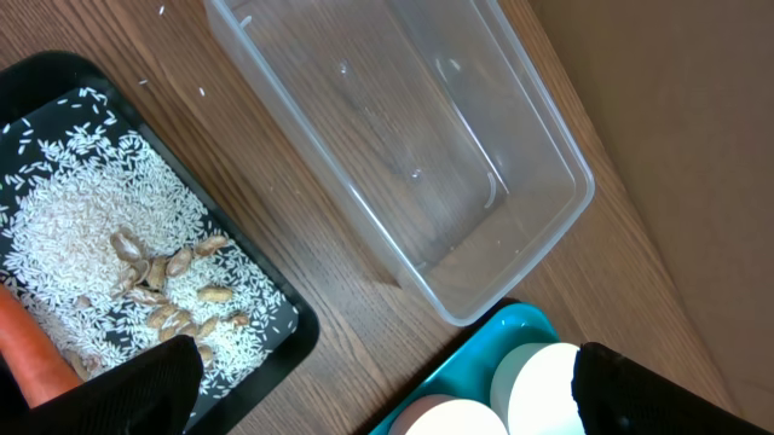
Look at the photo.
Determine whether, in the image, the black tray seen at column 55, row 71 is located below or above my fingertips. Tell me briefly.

The black tray seen at column 55, row 71 appears above the fingertips in the image.

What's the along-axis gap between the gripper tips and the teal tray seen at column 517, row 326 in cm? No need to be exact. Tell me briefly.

Looks like 26 cm.

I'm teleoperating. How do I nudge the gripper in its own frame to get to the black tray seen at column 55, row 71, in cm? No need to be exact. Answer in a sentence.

In the end effector's own frame, reaching the black tray seen at column 55, row 71 takes a move of 22 cm to the left, 5 cm up and 21 cm forward.

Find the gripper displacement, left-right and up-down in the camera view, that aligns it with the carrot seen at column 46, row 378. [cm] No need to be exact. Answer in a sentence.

The offset is 22 cm to the left and 13 cm down.

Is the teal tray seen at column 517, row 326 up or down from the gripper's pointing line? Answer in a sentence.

In the tool frame, pointing straight at the teal tray seen at column 517, row 326 requires the gripper to move down.

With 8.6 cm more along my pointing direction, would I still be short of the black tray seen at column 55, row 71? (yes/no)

Yes.

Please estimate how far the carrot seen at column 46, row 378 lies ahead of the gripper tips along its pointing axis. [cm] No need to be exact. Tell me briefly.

Still 11 cm.

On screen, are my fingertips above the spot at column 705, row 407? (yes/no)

Yes.

